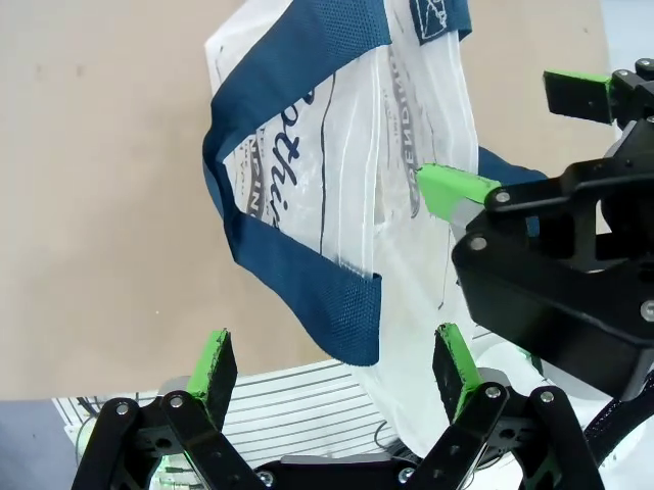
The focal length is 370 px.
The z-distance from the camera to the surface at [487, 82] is 42.2 cm.
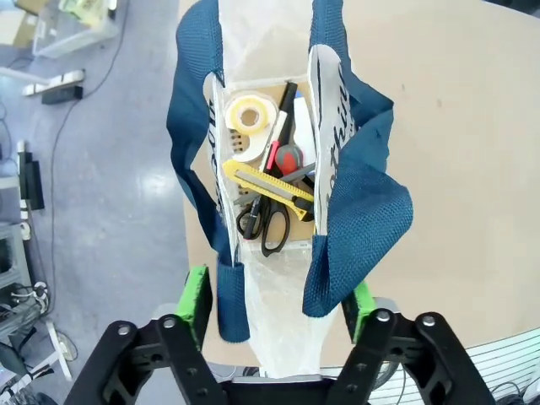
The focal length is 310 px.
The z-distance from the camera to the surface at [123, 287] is 147.6 cm.
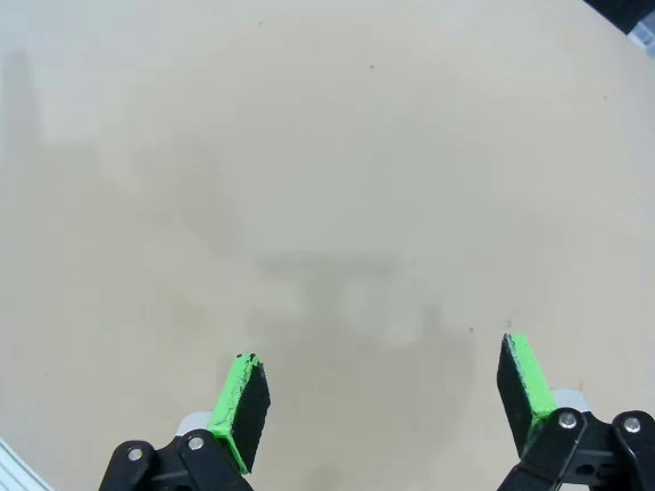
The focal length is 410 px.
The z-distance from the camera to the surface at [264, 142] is 25.5 cm.
